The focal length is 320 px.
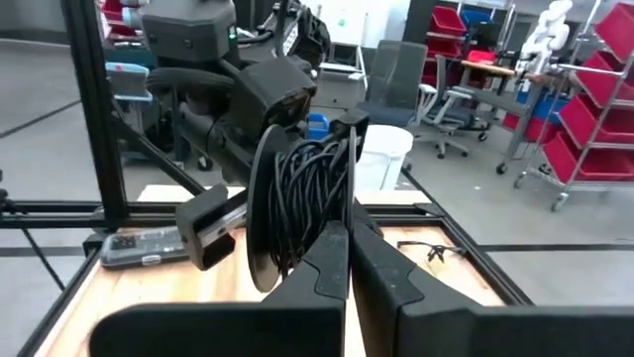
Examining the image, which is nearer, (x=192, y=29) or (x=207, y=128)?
(x=192, y=29)

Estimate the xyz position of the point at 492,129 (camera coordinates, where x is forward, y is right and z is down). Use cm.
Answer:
(440.7, 240.6, -70.0)

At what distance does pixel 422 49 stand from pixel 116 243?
2.889m

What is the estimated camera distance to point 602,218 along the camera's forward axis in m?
2.639

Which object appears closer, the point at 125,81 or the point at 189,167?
the point at 125,81

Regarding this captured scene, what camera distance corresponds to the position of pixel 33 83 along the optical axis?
13.447ft

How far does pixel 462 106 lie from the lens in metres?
3.800

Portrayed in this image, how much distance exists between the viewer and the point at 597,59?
2.438m

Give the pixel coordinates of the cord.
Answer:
[312, 202]

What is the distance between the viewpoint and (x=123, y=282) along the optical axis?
521 mm

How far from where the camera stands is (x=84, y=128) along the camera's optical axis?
119.29 inches

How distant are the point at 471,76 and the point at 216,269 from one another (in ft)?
14.052

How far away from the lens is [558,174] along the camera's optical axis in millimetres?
2729

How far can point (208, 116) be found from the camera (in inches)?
10.16

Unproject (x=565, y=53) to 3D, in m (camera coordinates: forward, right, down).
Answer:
(2.859, 2.219, -1.144)

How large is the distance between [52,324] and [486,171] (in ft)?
11.700

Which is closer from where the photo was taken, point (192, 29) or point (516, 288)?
point (192, 29)

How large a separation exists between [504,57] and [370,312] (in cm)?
441.3
